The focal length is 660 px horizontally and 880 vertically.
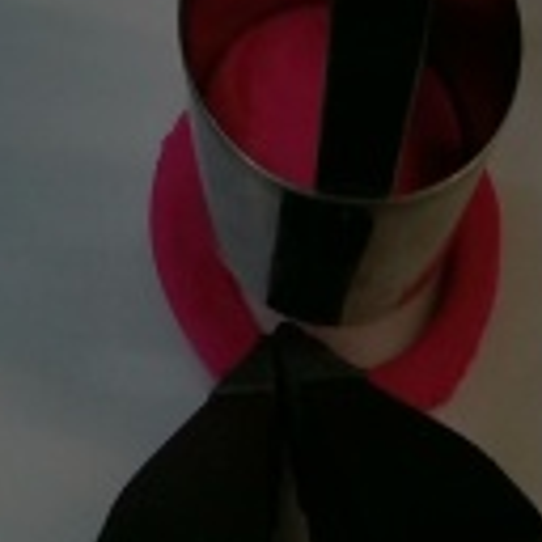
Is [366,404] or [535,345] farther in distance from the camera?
[535,345]

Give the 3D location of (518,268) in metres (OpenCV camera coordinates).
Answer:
(0.064, 0.000, 0.171)

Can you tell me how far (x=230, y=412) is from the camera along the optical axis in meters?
0.109

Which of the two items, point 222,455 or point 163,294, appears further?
point 163,294

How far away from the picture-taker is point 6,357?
6.30 inches

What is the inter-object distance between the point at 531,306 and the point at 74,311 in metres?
0.115

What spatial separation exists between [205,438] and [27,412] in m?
0.072

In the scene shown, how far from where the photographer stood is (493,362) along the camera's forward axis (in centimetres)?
16.2

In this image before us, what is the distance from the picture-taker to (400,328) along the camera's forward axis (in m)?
0.145

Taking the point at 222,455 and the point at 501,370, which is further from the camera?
the point at 501,370

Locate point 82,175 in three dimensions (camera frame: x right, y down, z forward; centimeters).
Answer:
(-5.1, -1.9, 17.8)

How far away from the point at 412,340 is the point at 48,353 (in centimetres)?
8.7

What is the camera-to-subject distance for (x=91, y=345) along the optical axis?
0.161m

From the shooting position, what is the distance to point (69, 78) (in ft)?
0.620

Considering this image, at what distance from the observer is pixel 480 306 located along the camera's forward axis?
0.149 m

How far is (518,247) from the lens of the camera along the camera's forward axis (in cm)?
17.3

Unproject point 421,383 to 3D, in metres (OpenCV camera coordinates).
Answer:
(0.032, 0.018, 0.142)

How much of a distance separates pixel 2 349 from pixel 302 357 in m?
0.078

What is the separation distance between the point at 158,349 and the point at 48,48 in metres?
0.079

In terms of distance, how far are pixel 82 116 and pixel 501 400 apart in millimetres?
124

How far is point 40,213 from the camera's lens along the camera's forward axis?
6.84 inches
